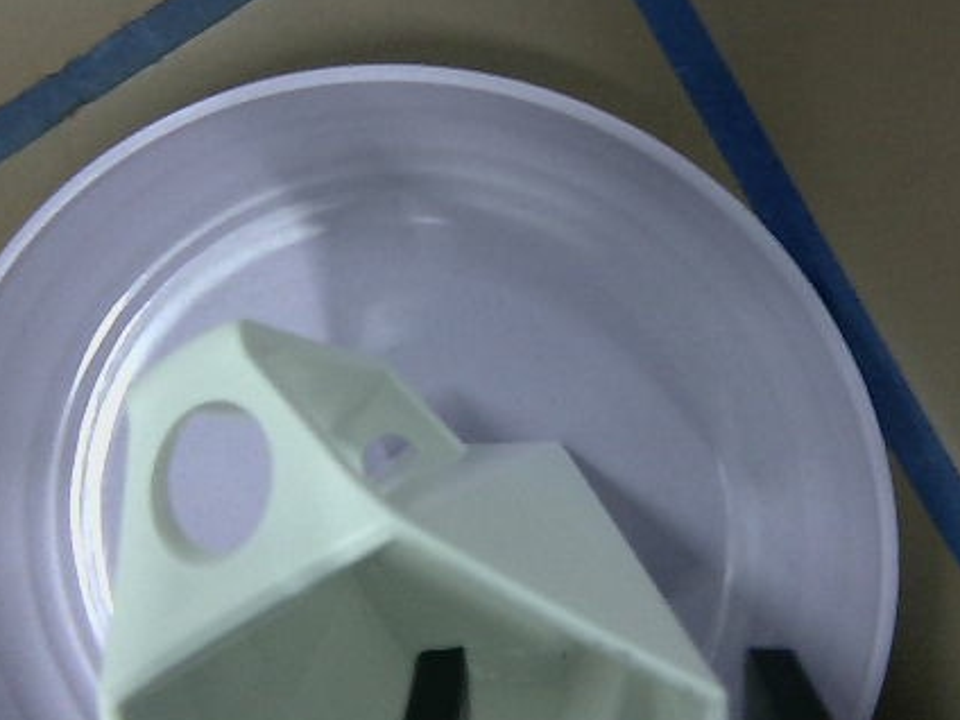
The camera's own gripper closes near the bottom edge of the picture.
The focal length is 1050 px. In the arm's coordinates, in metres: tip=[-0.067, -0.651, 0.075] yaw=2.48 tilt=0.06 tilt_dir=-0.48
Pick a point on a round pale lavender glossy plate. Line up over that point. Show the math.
Round pale lavender glossy plate: pixel (712, 300)
Spot straight below the gripper: (616, 699)
Gap right in the picture ≈ 0.021 m
Gap up in the picture ≈ 0.056 m
Picture right, in the arm's axes = (cos(yaw), sin(yaw)) = (cos(2.48), sin(2.48)) = (-0.789, 0.614)
Picture up, in the arm's axes = (-sin(yaw), cos(yaw)) = (-0.614, -0.789)
Move = gap right × picture right + gap up × picture up = 0.021 × (-0.789, 0.614) + 0.056 × (-0.614, -0.789) = (-0.051, -0.031) m
New position = tip + move = (-0.067, -0.651) + (-0.051, -0.031) = (-0.118, -0.682) m
Distance to move = √((-0.051)² + (-0.031)²) = 0.060 m
Lined up before the move (within 0.02 m)? 0.060 ≥ 0.02, so no
